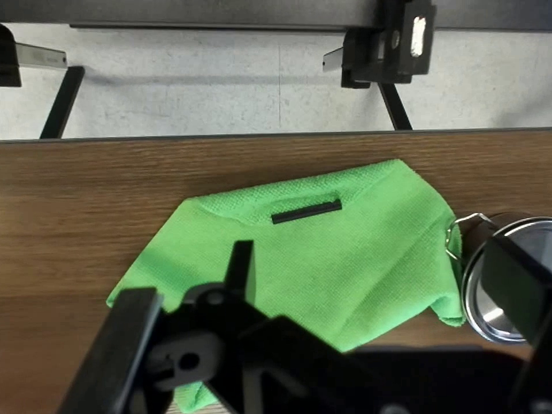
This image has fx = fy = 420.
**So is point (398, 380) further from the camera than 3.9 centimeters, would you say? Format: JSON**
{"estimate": true}

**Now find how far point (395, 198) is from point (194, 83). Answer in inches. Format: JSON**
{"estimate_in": 29.5}

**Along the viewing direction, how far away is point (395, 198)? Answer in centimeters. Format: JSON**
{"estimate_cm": 29.2}

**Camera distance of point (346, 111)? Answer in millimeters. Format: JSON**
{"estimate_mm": 968}

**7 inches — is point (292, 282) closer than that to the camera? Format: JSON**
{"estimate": false}

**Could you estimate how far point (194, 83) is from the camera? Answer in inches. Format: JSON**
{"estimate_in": 37.0}

